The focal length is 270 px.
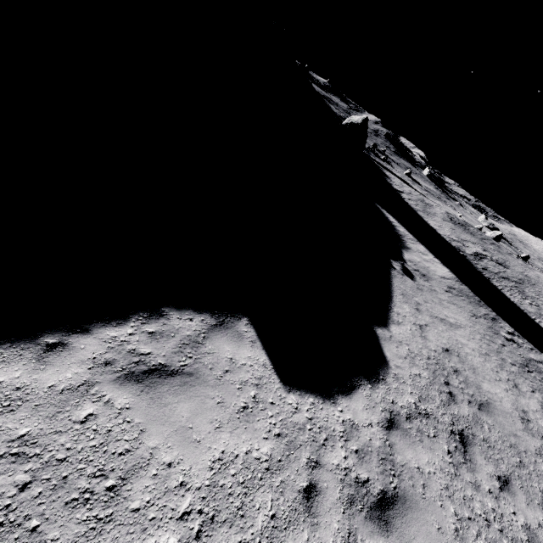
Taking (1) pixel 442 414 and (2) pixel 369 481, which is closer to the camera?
(2) pixel 369 481

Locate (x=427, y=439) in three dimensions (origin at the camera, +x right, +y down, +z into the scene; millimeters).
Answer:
(3362, 3619, 5863)

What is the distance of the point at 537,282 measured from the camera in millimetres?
23469

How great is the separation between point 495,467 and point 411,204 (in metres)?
22.9

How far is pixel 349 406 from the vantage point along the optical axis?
18.0ft

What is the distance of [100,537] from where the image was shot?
2.65m

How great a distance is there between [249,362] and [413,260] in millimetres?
13901

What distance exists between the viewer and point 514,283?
20156 mm

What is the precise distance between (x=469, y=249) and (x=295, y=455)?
24410 millimetres

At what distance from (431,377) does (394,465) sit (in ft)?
12.1

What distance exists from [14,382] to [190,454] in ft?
7.54

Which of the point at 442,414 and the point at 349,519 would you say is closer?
the point at 349,519

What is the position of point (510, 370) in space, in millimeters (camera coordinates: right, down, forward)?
(9477, 3922, 10773)

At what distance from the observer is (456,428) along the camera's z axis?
21.6 ft

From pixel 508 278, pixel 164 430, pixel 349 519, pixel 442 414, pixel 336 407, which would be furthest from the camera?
pixel 508 278

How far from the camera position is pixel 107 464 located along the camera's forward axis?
308 cm

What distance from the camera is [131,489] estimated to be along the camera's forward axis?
3016mm

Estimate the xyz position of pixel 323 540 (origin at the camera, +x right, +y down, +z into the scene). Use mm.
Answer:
(675, 3482, 3510)

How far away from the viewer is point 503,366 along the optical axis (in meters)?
10.8

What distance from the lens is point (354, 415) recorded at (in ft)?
17.6

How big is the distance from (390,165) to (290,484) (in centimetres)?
6657

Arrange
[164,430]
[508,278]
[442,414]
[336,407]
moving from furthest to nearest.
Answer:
[508,278]
[442,414]
[336,407]
[164,430]

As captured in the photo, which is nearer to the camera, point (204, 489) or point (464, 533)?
point (204, 489)
